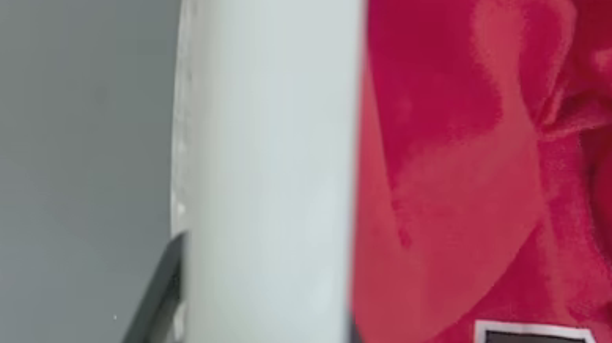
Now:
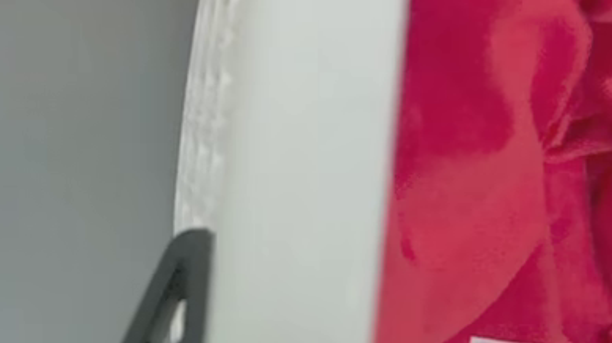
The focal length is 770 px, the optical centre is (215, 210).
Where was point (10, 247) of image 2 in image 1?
out of view
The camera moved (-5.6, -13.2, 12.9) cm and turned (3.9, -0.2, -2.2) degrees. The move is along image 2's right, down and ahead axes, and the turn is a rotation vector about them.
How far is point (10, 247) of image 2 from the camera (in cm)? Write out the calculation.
Same point in image 1: out of view, so can't triangulate
Depth ≈ 19.8 cm
